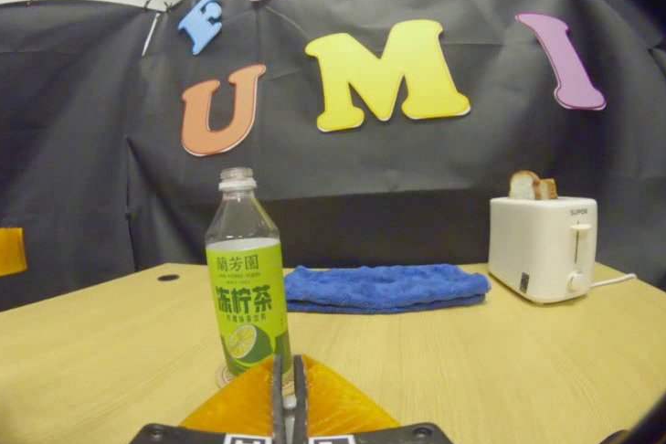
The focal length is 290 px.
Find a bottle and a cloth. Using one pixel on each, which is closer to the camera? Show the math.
Bottle: at (245, 259), depth ≈ 19.8 cm
Cloth: at (386, 290), depth ≈ 42.3 cm
Compare the depths: 19.8 < 42.3
Closer to the camera: bottle
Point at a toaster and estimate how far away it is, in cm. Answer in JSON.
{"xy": [541, 258], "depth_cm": 28.0}
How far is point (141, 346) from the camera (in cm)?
30.7
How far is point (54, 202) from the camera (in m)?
0.73
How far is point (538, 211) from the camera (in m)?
0.28
